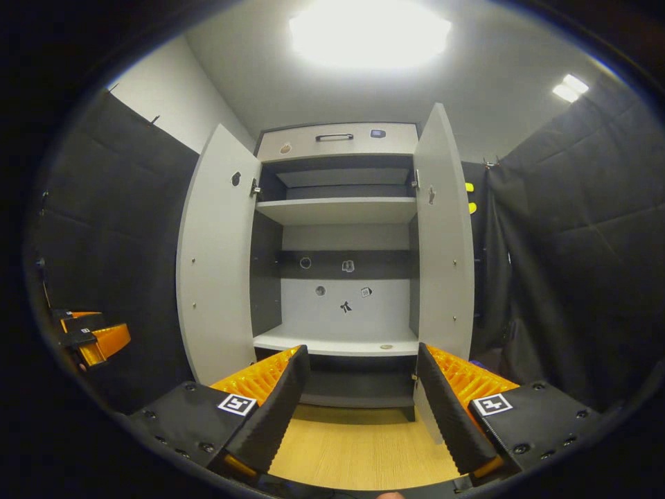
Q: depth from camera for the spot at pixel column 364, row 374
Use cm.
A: 59.6 centimetres
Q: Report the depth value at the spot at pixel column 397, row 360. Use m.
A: 0.606 metres
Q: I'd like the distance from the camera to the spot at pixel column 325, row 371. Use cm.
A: 62.6 centimetres
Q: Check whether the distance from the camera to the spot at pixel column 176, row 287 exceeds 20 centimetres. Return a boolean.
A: true
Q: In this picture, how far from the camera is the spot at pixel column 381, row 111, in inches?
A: 56.4 inches
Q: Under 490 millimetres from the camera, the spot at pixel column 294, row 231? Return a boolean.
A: false
